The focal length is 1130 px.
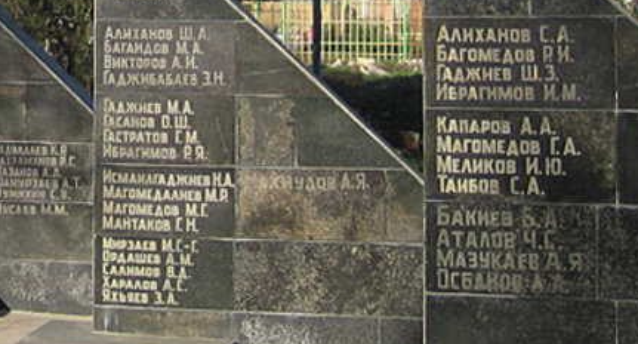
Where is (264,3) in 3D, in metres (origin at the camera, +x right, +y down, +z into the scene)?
(-1.31, -4.03, 27.21)

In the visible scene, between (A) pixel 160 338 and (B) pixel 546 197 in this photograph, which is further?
(A) pixel 160 338

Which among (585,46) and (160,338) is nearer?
(585,46)

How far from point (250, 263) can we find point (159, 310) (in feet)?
2.51

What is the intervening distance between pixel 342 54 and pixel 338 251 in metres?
17.5

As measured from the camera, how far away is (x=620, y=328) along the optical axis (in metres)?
6.64

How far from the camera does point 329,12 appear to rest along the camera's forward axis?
85.4 feet

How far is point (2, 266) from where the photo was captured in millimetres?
9859

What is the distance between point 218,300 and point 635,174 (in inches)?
119

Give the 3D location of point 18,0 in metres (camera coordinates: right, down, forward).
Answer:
(-4.62, -2.63, 17.43)

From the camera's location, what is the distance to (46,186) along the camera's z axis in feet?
32.1

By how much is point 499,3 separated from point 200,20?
7.53 feet

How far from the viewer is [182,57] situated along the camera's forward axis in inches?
319

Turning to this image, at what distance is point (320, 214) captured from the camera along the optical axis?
7.86 meters

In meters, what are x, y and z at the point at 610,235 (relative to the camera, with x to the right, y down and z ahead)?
(1.71, 0.37, 6.67)

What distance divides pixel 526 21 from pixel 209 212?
262 centimetres

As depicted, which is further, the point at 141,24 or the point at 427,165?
the point at 141,24

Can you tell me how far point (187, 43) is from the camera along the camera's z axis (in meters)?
8.09

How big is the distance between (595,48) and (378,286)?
221 centimetres

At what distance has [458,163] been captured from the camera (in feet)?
22.5

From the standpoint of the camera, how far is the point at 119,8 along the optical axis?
26.9ft
